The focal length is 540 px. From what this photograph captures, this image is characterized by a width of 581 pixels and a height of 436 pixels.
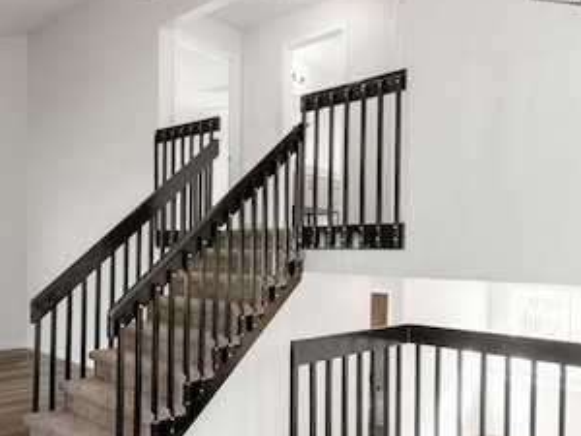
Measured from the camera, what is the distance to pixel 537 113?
114 inches

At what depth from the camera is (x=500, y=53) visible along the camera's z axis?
3086 mm

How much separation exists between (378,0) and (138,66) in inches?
99.3

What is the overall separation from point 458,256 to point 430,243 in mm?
200

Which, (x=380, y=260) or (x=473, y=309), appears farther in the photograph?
(x=473, y=309)

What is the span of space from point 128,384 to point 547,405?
4835 millimetres

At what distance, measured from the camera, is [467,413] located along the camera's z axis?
234 inches

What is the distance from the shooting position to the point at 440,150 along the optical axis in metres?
3.31

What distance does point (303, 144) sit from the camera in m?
3.98

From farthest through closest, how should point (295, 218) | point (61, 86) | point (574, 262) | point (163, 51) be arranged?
point (61, 86)
point (163, 51)
point (295, 218)
point (574, 262)

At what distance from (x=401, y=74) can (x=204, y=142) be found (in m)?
2.19

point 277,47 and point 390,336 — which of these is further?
point 277,47

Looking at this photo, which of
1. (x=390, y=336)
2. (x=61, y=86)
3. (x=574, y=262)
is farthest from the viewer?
(x=61, y=86)

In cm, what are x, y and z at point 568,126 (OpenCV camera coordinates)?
(142, -45, 280)

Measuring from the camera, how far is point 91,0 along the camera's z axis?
6367 millimetres

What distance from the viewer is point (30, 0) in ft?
20.4

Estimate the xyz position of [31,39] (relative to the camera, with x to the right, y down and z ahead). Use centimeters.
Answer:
(-339, -229, 733)

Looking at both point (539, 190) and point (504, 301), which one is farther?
point (504, 301)

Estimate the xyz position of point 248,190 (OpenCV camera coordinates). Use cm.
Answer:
(-27, -16, 359)

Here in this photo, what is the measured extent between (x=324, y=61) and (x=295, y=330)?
374 cm

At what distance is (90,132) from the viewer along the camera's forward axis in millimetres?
6214

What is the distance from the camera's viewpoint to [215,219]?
3.28 metres

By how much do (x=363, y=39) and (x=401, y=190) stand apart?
2566 millimetres
